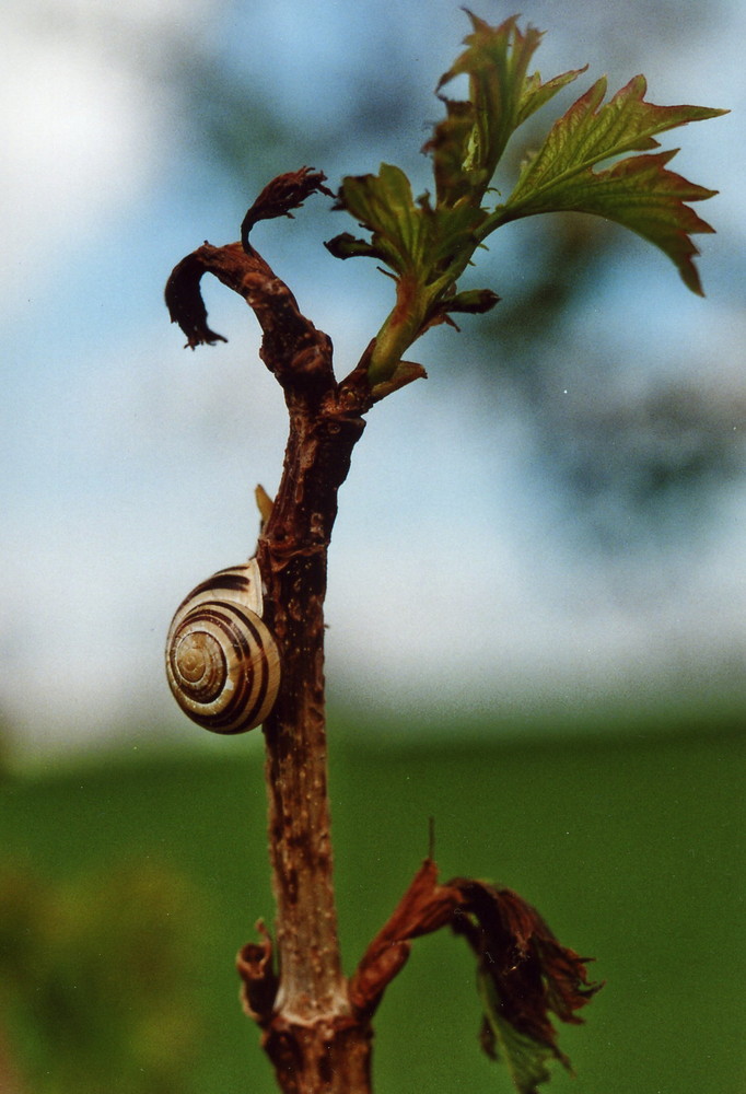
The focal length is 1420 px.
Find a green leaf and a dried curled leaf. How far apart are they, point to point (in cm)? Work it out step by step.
Green leaf: pixel (616, 183), depth ≈ 17.1 cm
Dried curled leaf: pixel (283, 197), depth ≈ 17.3 cm
Difference in the image plane ≈ 4.0 cm
Depth difference = 17.3 - 17.1 = 0.2 cm
Total distance = √(difference in the image plane² + depth difference²) = √(4.0² + 0.2²) = 4.0 cm
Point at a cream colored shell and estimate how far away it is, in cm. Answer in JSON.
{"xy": [223, 652], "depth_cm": 17.6}
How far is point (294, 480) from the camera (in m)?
0.176
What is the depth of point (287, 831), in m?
0.174
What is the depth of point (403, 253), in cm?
16.8
